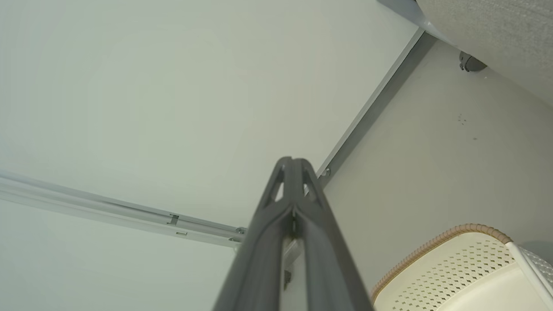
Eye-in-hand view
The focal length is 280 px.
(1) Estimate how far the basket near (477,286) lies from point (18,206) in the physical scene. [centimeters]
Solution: Roughly 120.0 centimeters.
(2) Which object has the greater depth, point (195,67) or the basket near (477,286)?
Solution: Point (195,67), by depth.
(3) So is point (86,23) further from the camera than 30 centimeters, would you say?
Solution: Yes
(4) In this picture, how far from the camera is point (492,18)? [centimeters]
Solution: That's 24.1 centimeters.
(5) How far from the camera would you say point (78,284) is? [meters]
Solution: Depth: 0.791 meters.
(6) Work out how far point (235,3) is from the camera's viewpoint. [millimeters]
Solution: About 647 millimeters.
